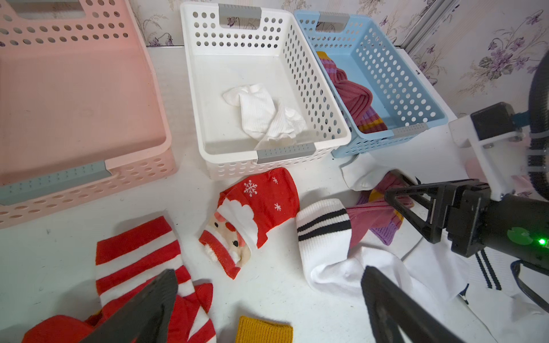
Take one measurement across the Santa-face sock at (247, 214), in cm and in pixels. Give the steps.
True span ≈ 15.4 cm
Opposite edges: (208, 255), (288, 173)
Apparent span = √((288 - 208)² + (255 - 173)²) = 115 px
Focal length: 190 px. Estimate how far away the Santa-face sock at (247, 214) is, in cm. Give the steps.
Depth = focal length × true span / apparent span = 190 × 15.4 / 115 = 25.4 cm
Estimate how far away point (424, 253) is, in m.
0.31
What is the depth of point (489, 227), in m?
0.19
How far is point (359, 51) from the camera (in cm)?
48.9
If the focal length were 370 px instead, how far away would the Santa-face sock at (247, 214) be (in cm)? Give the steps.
Depth = focal length × true span / apparent span = 370 × 15.4 / 115 = 49.5 cm
